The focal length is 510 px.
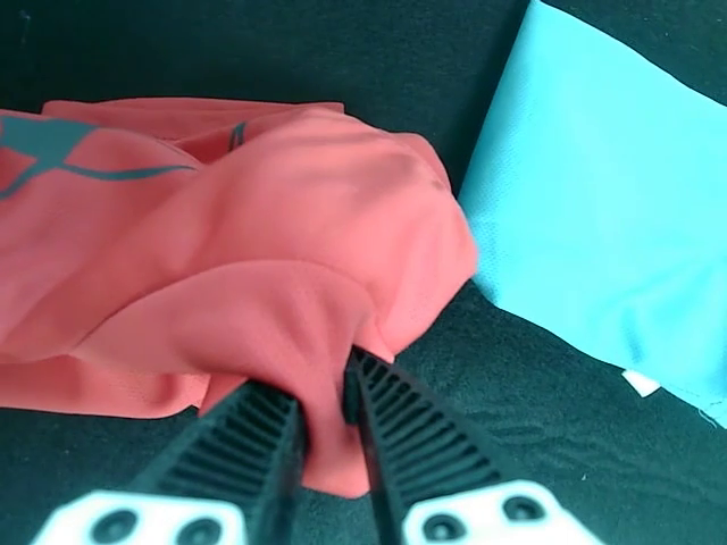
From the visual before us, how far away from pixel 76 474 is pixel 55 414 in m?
0.024

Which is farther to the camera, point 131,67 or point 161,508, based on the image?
point 131,67

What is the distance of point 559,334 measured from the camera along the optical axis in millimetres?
205

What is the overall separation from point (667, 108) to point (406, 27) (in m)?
0.129

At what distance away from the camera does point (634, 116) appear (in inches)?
9.31

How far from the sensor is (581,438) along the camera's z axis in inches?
9.55

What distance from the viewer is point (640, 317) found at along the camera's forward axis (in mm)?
221

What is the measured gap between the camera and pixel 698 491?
25.4cm

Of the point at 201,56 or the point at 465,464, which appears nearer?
the point at 465,464

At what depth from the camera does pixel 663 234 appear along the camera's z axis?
0.232 metres

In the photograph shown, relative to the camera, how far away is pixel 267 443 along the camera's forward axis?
94 mm

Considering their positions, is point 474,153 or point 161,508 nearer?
point 161,508

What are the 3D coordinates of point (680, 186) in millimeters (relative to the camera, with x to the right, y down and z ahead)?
(150, -36, 240)

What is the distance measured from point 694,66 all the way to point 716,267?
109 mm

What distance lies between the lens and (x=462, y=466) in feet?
0.285

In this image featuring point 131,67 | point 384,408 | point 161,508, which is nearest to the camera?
point 161,508

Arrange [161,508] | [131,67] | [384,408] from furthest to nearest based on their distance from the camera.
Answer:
1. [131,67]
2. [384,408]
3. [161,508]

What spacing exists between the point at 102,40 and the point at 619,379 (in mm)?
273

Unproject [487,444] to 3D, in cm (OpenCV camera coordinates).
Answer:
(2.3, 3.2, 9.1)

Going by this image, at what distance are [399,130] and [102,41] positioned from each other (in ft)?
0.415

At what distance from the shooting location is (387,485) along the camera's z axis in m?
0.084

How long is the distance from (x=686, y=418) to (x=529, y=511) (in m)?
0.228

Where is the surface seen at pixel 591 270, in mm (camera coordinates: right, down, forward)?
(97, 3, 215)
